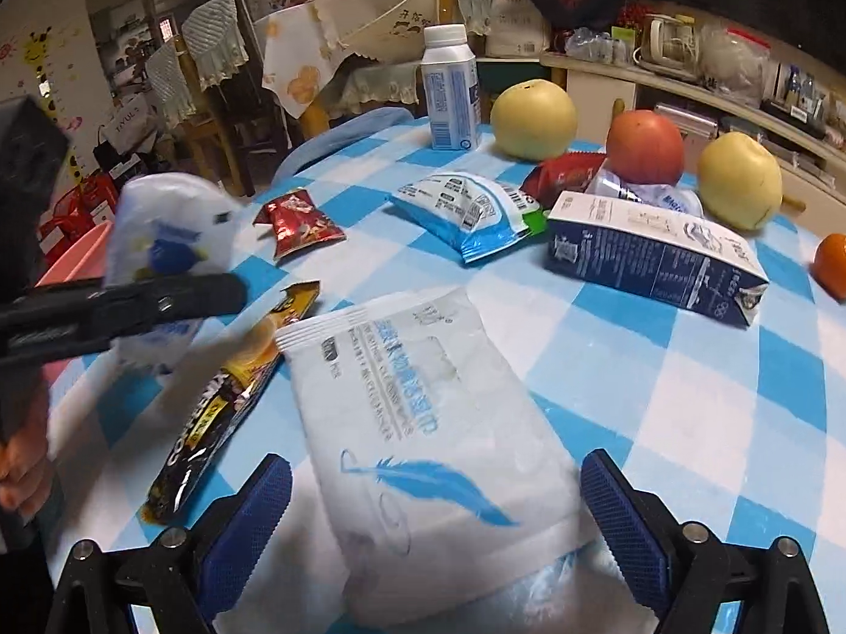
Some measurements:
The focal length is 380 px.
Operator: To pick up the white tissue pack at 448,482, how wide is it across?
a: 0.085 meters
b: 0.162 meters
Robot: a
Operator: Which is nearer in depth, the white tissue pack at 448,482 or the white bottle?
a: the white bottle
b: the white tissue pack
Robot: b
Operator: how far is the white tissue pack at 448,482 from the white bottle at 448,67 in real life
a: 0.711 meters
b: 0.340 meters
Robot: b
